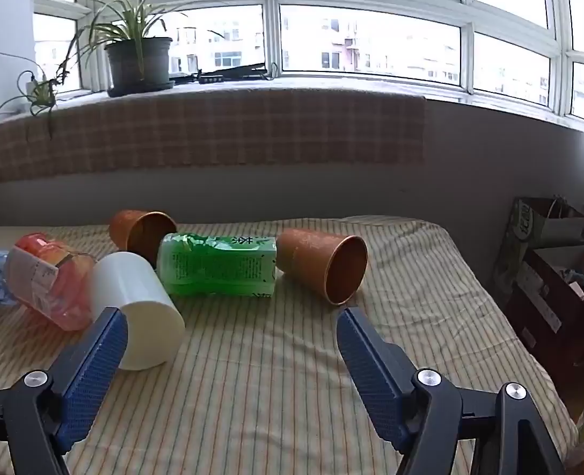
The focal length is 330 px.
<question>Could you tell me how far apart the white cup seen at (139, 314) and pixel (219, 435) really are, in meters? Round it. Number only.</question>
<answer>0.11</answer>
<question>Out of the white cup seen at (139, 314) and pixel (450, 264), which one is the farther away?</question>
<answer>pixel (450, 264)</answer>
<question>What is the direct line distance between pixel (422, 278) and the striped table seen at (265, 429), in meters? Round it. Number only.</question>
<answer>0.25</answer>
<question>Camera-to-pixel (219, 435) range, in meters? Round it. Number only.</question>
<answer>0.20</answer>
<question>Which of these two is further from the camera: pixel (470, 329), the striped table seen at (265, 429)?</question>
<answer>pixel (470, 329)</answer>
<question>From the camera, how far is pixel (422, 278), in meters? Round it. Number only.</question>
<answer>0.37</answer>
